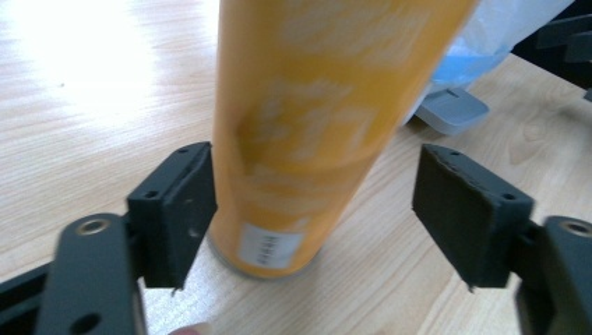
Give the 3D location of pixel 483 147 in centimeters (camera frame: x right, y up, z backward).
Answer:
(17.3, 1.9, -27.8)

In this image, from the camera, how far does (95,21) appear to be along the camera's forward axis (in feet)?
0.94

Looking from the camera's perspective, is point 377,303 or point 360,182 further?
point 377,303

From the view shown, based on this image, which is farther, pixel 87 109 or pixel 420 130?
pixel 420 130

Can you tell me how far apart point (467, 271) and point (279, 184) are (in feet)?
0.20

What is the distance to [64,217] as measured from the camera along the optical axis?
0.16 metres

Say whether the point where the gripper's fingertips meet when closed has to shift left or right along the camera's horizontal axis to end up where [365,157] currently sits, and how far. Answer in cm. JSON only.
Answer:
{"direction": "right", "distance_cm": 1.9}

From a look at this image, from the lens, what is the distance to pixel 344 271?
0.552 ft

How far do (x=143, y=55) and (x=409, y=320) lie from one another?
28.7 cm

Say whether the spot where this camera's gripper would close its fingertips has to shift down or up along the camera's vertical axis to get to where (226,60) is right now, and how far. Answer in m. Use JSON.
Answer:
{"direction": "up", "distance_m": 0.027}

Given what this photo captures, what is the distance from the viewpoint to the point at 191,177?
8.2cm

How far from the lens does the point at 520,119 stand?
33.1cm

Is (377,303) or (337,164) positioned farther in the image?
(377,303)

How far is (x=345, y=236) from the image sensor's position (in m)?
0.18

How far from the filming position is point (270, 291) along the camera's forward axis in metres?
0.15

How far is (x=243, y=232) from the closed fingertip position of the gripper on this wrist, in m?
0.05

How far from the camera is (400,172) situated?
232 mm

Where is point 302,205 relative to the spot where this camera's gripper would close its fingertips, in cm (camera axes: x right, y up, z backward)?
(-0.2, -1.9, -0.4)

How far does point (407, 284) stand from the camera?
171 millimetres

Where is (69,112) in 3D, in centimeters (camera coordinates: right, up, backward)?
(-15.5, 3.8, -20.5)

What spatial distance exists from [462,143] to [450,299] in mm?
158

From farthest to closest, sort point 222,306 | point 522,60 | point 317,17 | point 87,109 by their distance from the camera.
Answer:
point 522,60, point 87,109, point 222,306, point 317,17

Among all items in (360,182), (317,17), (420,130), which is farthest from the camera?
(420,130)

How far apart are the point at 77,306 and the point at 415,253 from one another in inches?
6.98

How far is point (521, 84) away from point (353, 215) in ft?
1.18

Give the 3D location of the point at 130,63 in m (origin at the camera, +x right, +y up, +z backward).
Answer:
(-0.140, 0.088, -0.255)

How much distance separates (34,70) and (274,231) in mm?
235
